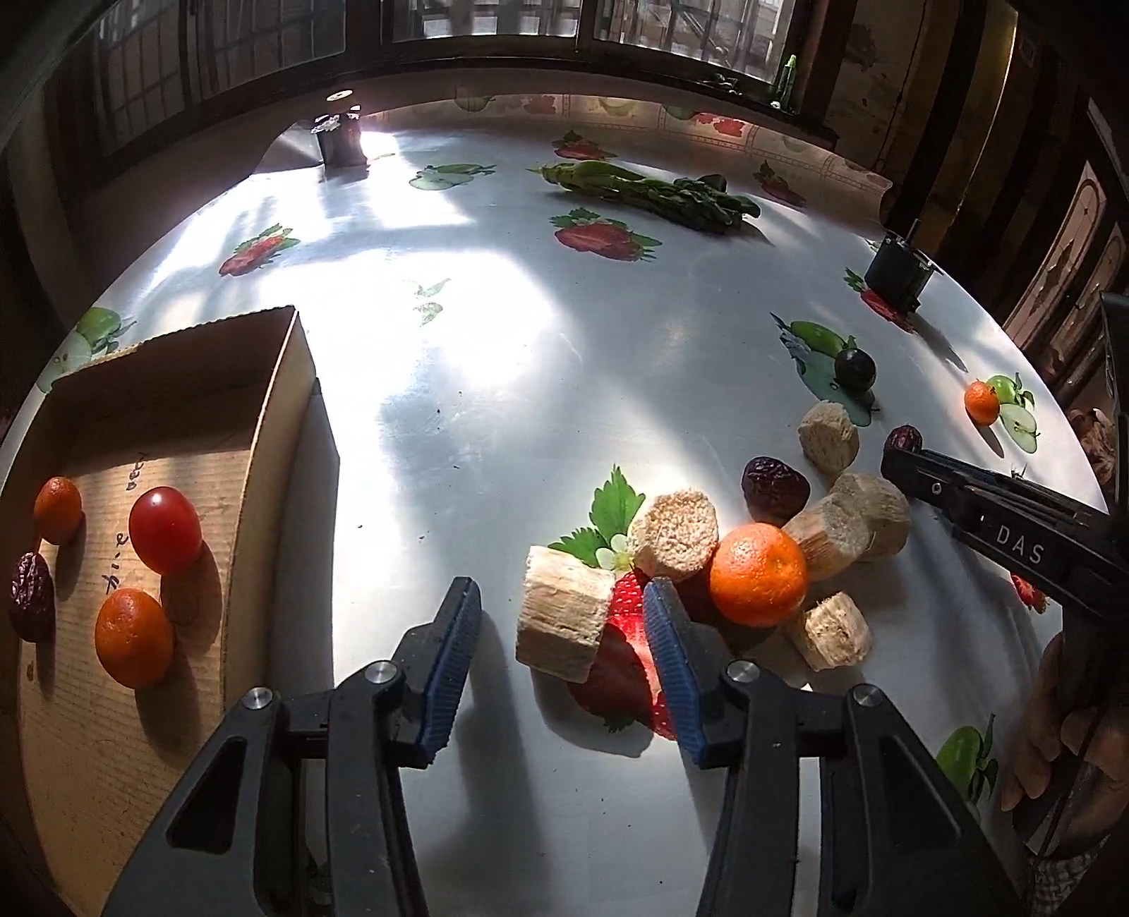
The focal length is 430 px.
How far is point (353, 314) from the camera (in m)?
0.195
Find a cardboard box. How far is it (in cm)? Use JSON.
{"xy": [202, 409], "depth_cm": 14.8}
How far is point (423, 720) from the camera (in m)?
0.064
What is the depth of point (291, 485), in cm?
13.8
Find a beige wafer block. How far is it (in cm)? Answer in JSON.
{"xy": [566, 597], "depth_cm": 9.9}
